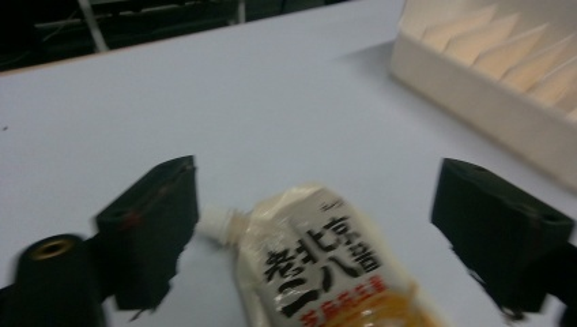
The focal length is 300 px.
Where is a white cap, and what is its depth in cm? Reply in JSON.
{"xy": [211, 226], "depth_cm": 16.3}
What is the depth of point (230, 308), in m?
0.151
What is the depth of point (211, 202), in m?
0.194
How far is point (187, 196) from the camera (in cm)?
8.4
